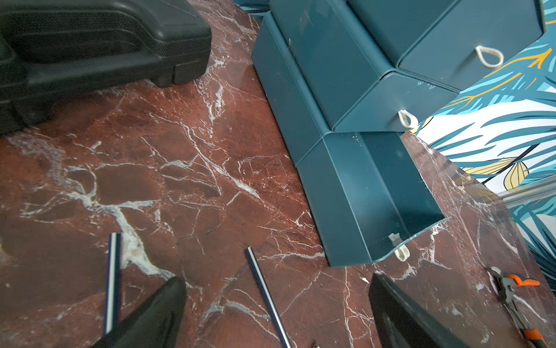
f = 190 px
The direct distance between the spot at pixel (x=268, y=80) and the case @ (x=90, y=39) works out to 194 mm.
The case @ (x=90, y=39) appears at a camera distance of 174 mm.
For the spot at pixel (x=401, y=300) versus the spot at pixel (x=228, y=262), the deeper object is the spot at pixel (x=228, y=262).
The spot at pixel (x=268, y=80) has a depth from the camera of 290 mm.
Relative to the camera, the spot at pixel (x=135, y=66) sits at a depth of 179 mm.
